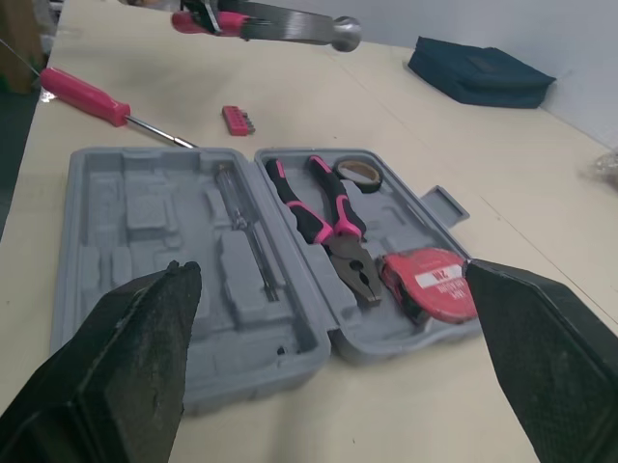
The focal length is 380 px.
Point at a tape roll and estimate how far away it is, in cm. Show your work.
Pixel: (361, 173)
Edge pixels: (341, 161), (380, 186)
Apparent size = sqrt((380 - 341)**2 + (186 - 161)**2) = 46 px
Physical size ~ 4.2 cm
Depth = focal length * physical size / apparent size = 380 * 4.2 / 46 = 34.7 cm
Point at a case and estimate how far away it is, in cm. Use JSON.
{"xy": [145, 207], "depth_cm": 23.7}
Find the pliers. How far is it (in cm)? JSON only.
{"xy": [352, 262], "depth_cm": 23.8}
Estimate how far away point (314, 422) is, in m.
0.169
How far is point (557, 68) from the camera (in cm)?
69.7
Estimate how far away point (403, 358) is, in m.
0.200
